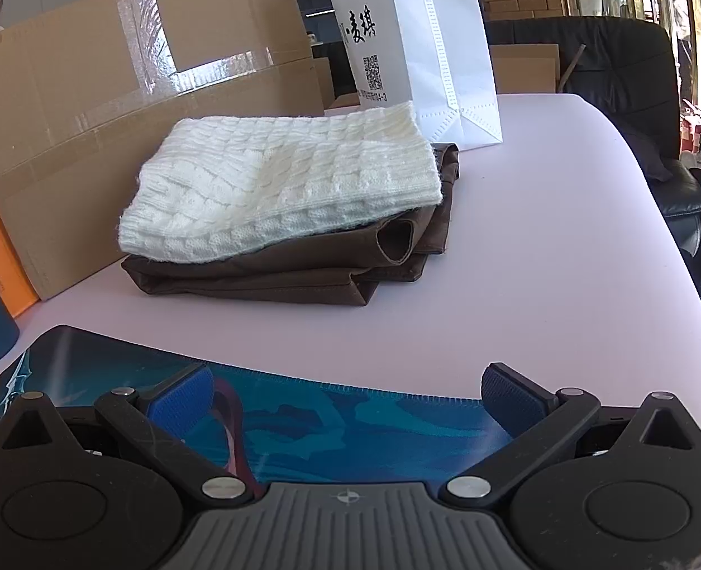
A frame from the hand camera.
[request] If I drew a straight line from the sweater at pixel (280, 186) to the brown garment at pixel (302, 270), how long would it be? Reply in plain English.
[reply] In the real scene, the sweater at pixel (280, 186) and the brown garment at pixel (302, 270) are separated by 65mm, point to point.
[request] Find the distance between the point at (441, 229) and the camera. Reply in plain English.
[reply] The range from the camera to the point at (441, 229) is 282mm.
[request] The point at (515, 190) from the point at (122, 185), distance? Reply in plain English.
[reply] distance from the point at (515, 190) to the point at (122, 185) is roughly 380mm
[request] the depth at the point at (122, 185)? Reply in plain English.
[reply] The camera sees the point at (122, 185) at a depth of 374mm.
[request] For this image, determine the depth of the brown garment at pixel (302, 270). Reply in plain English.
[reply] The range from the camera to the brown garment at pixel (302, 270) is 245mm.
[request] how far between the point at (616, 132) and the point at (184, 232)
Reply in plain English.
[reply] The distance of the point at (616, 132) from the point at (184, 232) is about 495mm.
